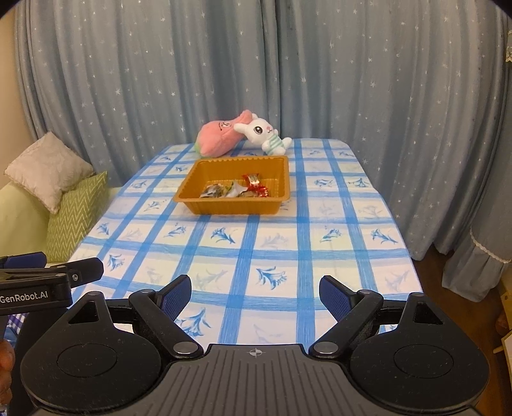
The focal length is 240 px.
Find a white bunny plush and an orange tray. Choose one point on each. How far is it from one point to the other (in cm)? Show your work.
White bunny plush: at (258, 132), depth ≈ 73.2 cm
Orange tray: at (207, 172), depth ≈ 68.9 cm
Difference across the image ≈ 20.9 cm
Depth difference = 73.2 − 68.9 = 4.3 cm
Total distance = √(difference across the image² + depth difference²) = √(20.9² + 4.3²) = 21.3 cm
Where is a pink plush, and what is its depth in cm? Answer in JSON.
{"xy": [217, 138], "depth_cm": 76.9}
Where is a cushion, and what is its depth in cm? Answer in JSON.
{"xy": [56, 159], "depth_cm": 93.5}
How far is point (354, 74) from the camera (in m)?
0.789
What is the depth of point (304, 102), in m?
0.854
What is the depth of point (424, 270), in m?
1.235
